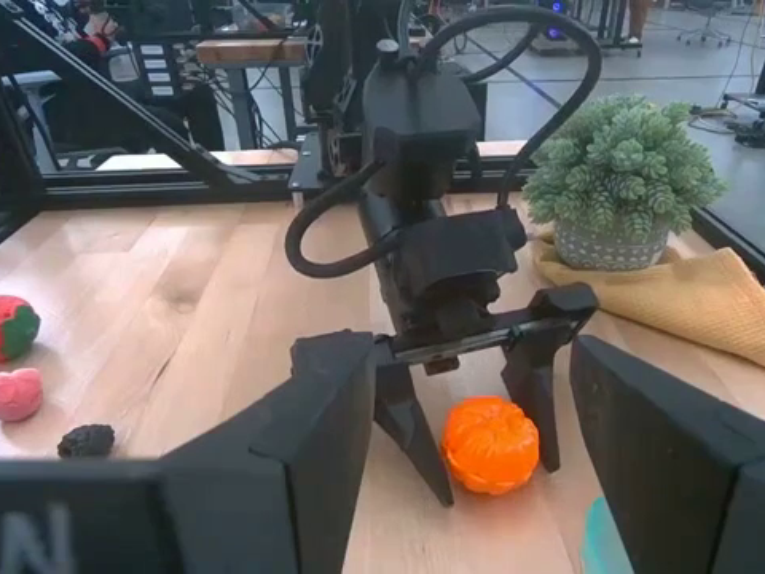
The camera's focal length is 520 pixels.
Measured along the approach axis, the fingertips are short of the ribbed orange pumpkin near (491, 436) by 12.4 centimeters.
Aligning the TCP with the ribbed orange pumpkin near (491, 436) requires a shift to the right.
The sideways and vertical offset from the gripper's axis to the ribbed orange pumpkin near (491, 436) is 2.4 centimeters right and 11.1 centimeters down.
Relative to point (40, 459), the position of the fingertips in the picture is higher.
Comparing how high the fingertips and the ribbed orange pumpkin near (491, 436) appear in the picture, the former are higher.
